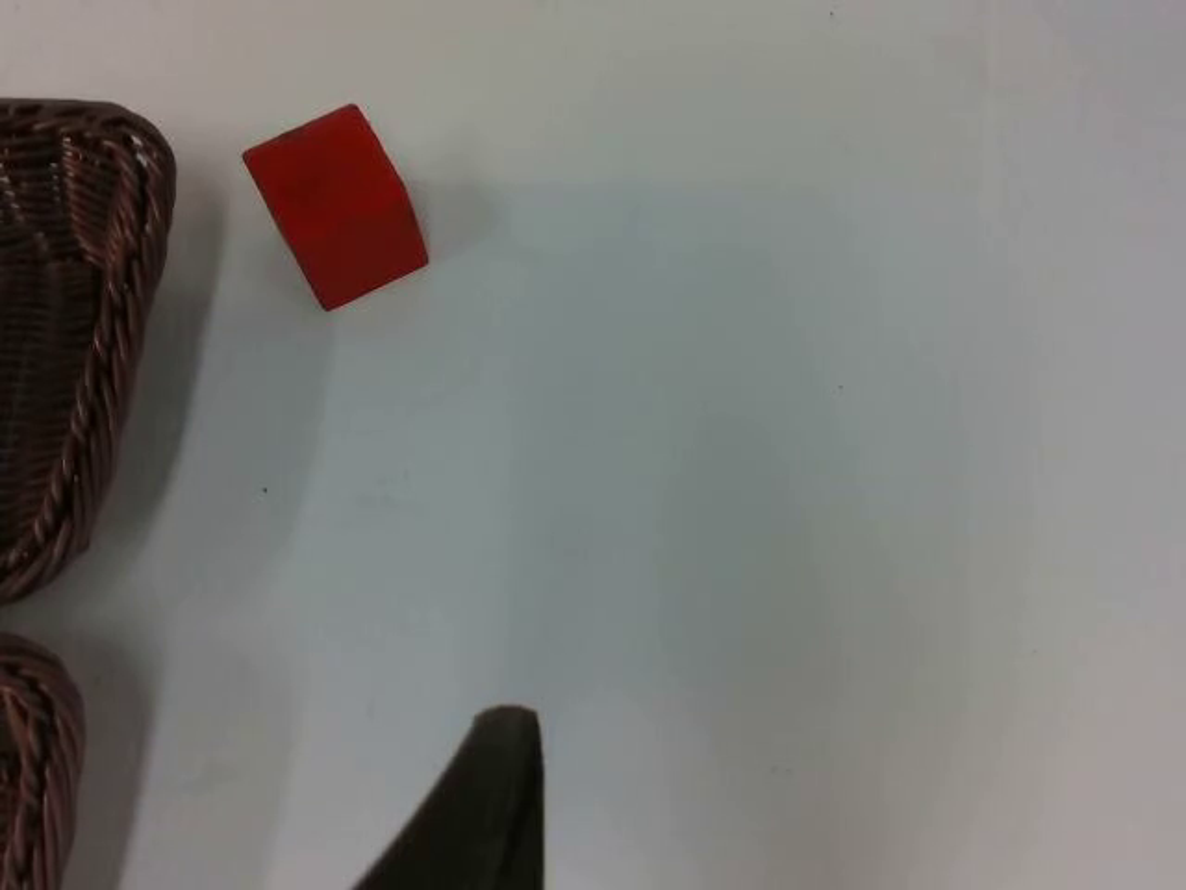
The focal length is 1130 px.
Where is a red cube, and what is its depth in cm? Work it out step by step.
Pixel: (336, 195)
Edge pixels: (300, 126), (379, 283)
Span in the image = sqrt((379 - 300)^2 + (283 - 126)^2) = 176 px
Real span ≈ 6.6 cm
Depth = focal length * real span / span in the image = 1130 * 6.6 / 176 = 42.4 cm
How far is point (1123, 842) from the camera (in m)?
0.37
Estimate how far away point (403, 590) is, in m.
0.42
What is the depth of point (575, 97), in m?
0.50
